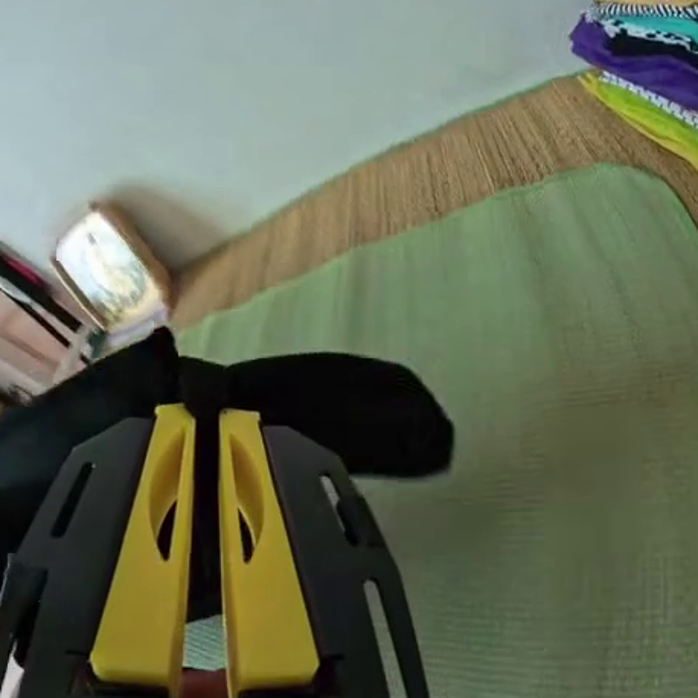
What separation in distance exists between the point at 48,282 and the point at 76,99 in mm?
667

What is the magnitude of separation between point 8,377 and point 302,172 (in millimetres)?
1885

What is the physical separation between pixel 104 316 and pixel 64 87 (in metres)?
0.638

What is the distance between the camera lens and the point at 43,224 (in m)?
0.923

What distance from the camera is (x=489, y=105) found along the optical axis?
67.4cm

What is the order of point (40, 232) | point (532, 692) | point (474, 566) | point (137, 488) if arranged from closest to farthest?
point (137, 488) → point (532, 692) → point (474, 566) → point (40, 232)

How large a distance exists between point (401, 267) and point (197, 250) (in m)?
0.613

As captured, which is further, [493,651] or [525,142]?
[525,142]

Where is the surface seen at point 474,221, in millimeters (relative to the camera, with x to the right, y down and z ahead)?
(169, -165, 557)

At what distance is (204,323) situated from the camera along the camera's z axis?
32.28 inches

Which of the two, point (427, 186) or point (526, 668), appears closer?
point (526, 668)

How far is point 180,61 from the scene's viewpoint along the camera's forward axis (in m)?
0.633

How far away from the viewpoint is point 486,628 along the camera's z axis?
29.0cm

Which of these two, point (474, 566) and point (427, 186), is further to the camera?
point (427, 186)

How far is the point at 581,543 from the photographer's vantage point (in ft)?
0.969

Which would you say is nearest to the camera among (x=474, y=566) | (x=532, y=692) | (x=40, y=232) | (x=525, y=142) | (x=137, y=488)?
(x=137, y=488)

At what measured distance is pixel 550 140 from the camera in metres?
0.559

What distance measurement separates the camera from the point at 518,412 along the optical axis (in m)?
0.390

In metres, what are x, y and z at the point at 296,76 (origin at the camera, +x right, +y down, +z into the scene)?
(-0.058, -0.467, 0.667)

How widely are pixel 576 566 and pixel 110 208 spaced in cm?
103.8

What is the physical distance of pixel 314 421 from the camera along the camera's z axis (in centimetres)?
16.3

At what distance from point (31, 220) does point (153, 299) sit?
43.0 cm

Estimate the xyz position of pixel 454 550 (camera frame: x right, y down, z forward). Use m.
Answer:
(0.099, 0.165, 0.344)
